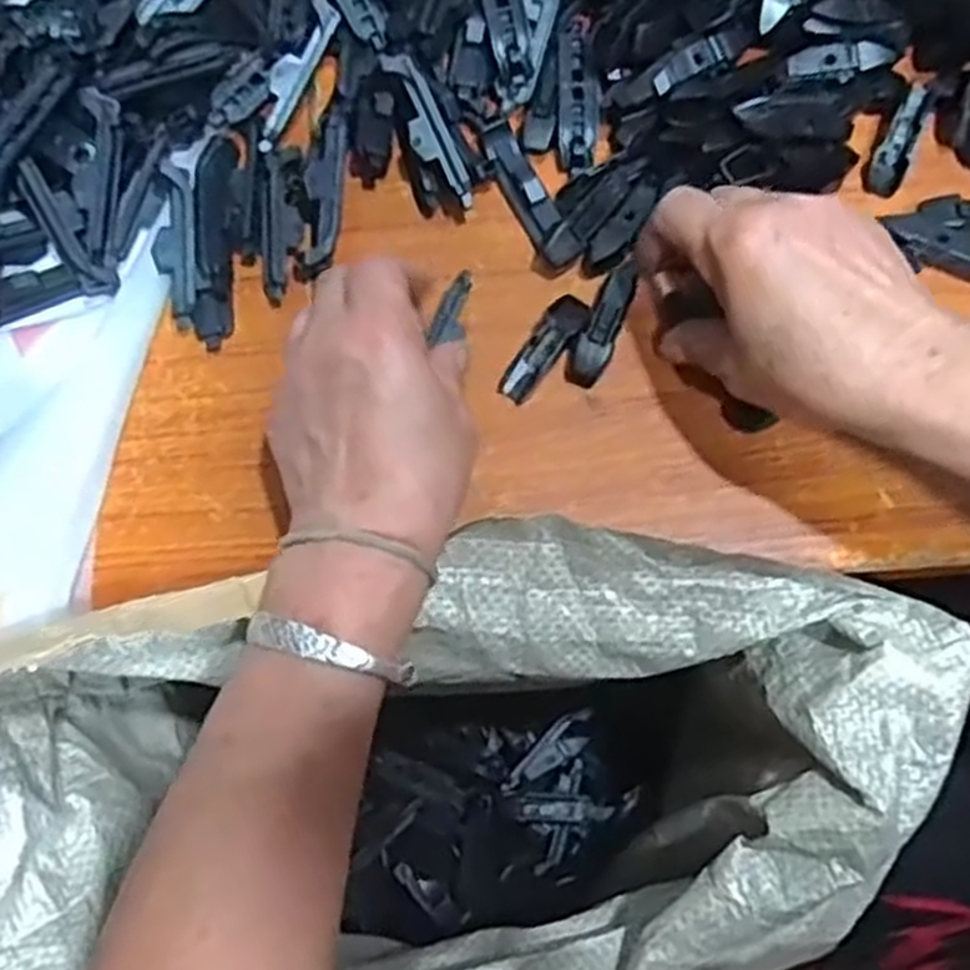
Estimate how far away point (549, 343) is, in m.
0.423
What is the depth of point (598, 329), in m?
0.427
